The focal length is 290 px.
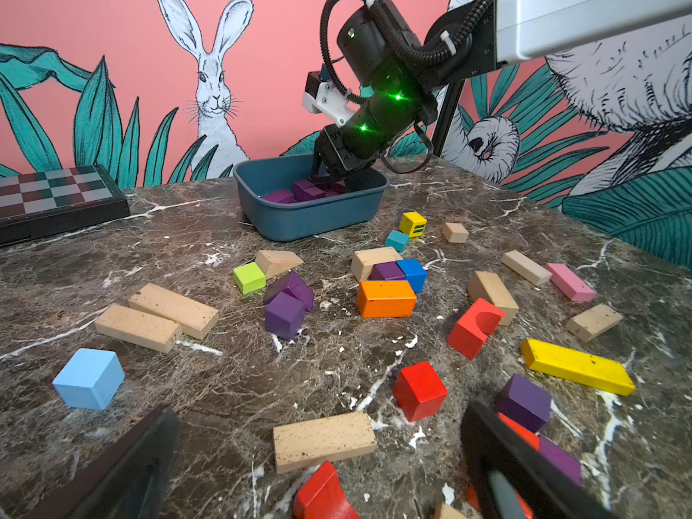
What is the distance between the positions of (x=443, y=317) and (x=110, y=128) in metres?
0.579

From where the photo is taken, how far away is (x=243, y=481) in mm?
197

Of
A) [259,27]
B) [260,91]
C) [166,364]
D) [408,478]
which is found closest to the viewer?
[408,478]

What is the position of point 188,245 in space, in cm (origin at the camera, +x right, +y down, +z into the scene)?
(-21.5, -1.8, 37.6)

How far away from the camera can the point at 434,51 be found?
28.2 centimetres

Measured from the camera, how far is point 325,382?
265mm

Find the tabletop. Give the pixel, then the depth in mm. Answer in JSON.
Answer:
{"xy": [224, 381], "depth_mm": 246}

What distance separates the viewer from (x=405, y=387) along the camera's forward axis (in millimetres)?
252

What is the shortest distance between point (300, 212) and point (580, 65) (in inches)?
26.42

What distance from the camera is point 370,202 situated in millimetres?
474

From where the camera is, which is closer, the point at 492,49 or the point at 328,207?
the point at 492,49

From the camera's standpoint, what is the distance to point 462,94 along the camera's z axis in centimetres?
83.8

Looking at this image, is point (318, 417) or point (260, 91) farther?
point (260, 91)

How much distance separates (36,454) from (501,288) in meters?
0.447

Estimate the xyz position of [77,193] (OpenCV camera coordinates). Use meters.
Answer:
(-0.382, -0.088, 0.374)

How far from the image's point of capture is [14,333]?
9.37 inches

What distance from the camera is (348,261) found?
412mm

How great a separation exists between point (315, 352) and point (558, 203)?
723 millimetres
